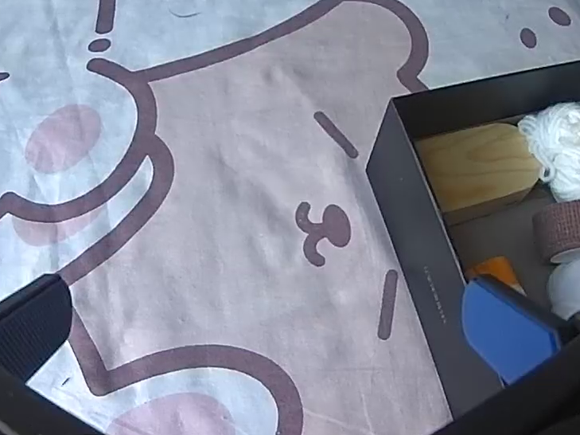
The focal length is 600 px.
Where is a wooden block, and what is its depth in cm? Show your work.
Position in the image: (482, 170)
Edges: (468, 129), (496, 209)
Size in the image = √((496 - 468)² + (209 - 129)²) = 85 px
Actual size ≈ 4.7 cm
Depth = focal length · actual size / size in the image = 600 · 4.7 / 85 = 33.2 cm
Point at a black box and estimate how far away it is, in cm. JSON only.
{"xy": [416, 227], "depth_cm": 27.0}
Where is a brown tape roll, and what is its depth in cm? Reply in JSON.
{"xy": [570, 230], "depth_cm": 27.8}
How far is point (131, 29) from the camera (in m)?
0.384
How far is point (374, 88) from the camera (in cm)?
36.3
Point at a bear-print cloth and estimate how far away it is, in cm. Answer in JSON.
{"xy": [124, 65], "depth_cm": 36.8}
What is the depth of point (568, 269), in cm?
27.0
